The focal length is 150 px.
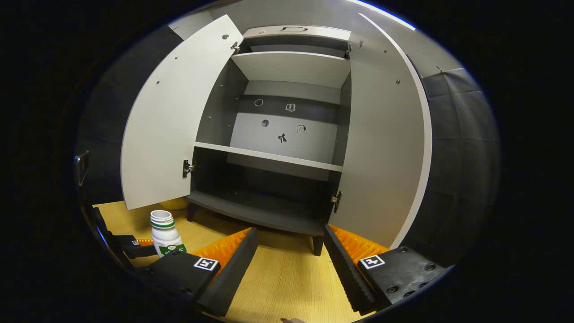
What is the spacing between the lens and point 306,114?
0.597m

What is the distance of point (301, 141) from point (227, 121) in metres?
0.346

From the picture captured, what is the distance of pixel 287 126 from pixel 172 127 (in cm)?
45.8

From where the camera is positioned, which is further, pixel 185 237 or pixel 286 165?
pixel 286 165

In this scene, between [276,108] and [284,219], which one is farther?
[276,108]

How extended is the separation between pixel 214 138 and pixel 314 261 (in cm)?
63.0

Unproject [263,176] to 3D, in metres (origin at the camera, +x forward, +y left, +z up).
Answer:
(0.640, 0.110, -0.056)

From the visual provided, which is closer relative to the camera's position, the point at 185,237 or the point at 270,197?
the point at 185,237

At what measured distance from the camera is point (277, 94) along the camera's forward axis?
0.604m

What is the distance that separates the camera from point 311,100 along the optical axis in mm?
590

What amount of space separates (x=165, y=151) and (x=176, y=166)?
0.071 metres

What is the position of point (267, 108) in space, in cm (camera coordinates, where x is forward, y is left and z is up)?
(61.3, 9.2, 29.9)

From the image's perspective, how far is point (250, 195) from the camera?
59.2 centimetres

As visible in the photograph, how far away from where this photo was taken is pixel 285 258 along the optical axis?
0.368 meters

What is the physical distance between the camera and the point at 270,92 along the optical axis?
60.7cm

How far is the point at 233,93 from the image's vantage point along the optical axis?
537mm

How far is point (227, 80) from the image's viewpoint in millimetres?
452

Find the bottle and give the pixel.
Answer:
[164,233]
